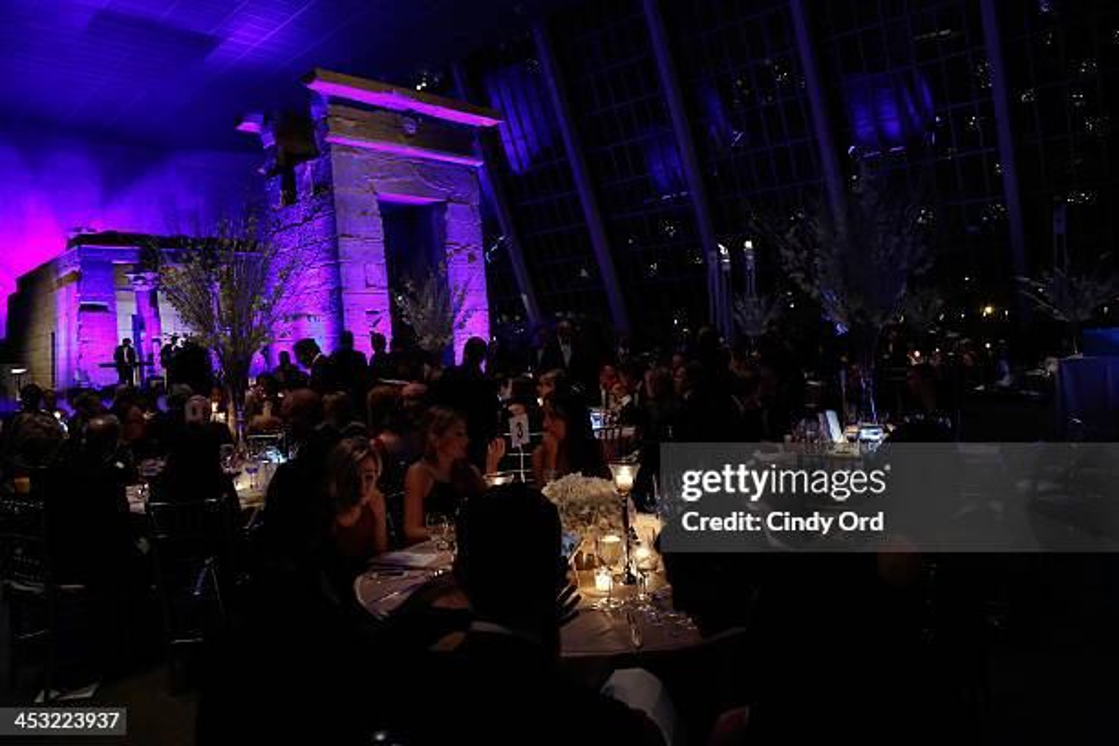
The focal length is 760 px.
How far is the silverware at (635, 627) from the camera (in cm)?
215.8
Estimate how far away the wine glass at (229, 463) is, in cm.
568.4
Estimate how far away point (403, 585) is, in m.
2.729
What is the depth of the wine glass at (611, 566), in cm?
268.8
